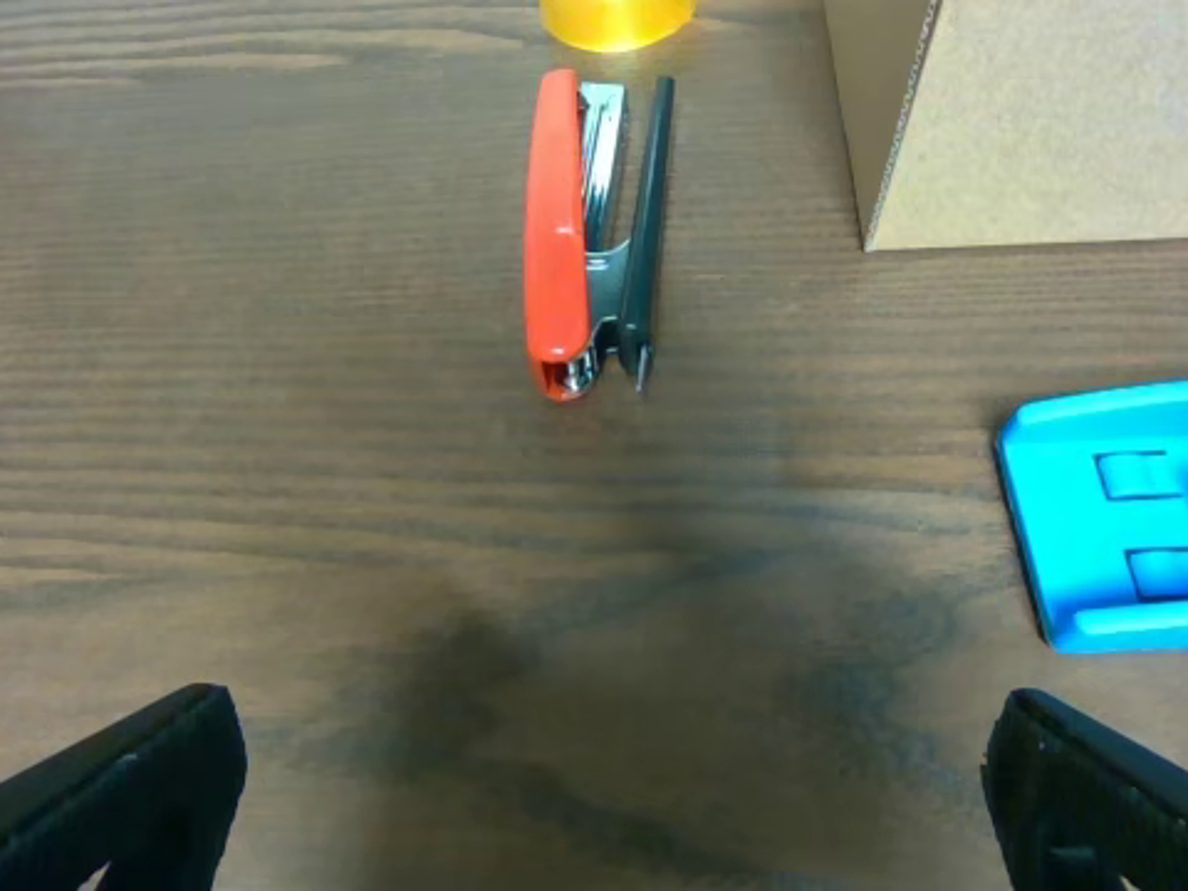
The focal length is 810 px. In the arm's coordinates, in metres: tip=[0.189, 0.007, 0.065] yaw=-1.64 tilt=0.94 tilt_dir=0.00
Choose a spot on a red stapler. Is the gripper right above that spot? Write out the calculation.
Red stapler: at (587, 280)
Spot straight below the gripper: (632, 786)
Offset right in the image ≈ -0.010 m
Offset up in the image ≈ 0.114 m
Image right, in the arm's axes = (cos(yaw), sin(yaw)) = (cos(-1.64), sin(-1.64)) = (-0.069, -0.998)
Image up, in the arm's axes = (-sin(yaw), cos(yaw)) = (0.998, -0.069)
Move = offset right · image right + offset up · image up = -0.010 · (-0.069, -0.998) + 0.114 · (0.998, -0.069) = (0.114, 0.002) m
New position = tip + move = (0.189, 0.007) + (0.114, 0.002) = (0.303, 0.009) m
Distance to move = √(0.114² + 0.002²) = 0.114 m
Lined up (within 0.02 m)? 0.114 ≥ 0.02, so no
